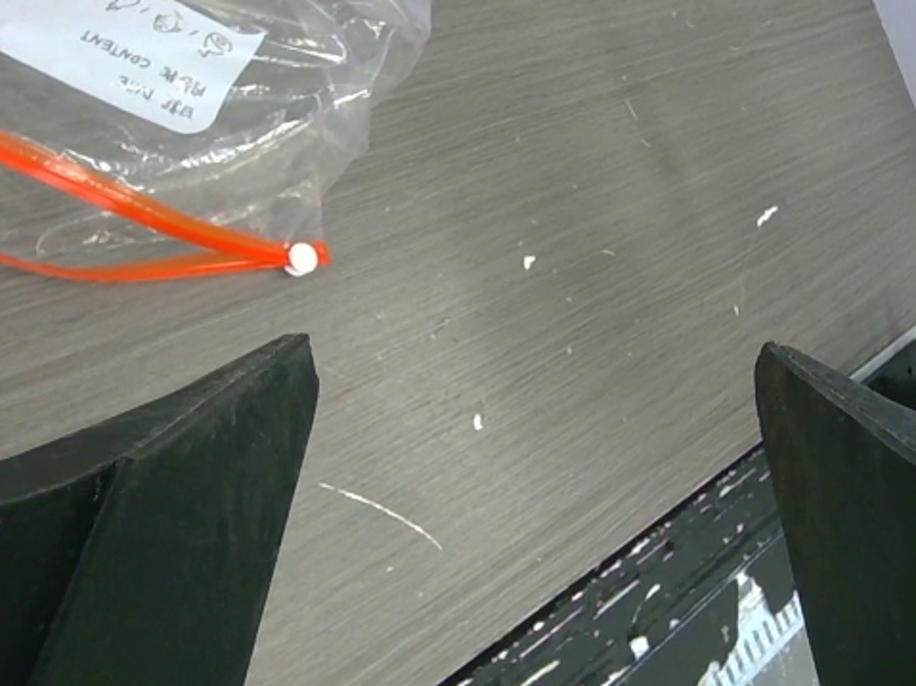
The distance separating the white printed label at pixel x=117, y=42 from the fingertips is 0.236 metres.
